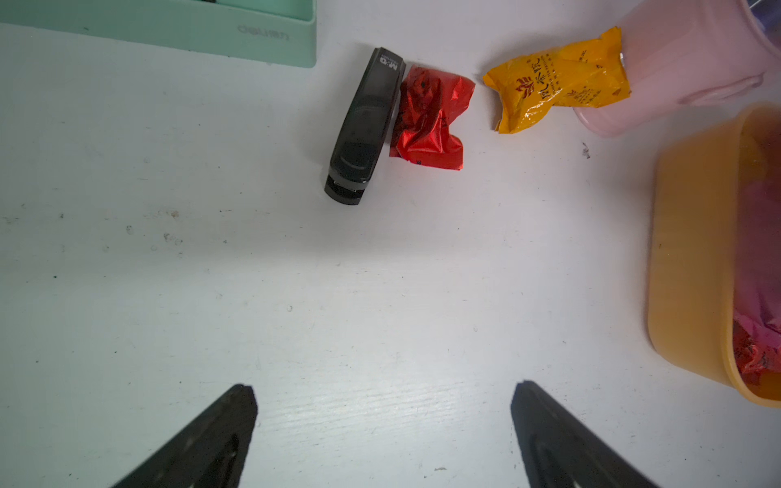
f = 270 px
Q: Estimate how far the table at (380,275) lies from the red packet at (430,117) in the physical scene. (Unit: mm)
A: approximately 116 millimetres
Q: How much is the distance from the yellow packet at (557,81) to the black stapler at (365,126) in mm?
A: approximately 161 millimetres
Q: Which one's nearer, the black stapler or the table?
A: the black stapler
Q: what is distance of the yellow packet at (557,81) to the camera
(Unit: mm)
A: approximately 216 millimetres
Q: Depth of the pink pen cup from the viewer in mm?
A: approximately 194 millimetres
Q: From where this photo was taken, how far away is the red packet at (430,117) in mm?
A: approximately 196 millimetres
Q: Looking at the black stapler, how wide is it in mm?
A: approximately 29 millimetres
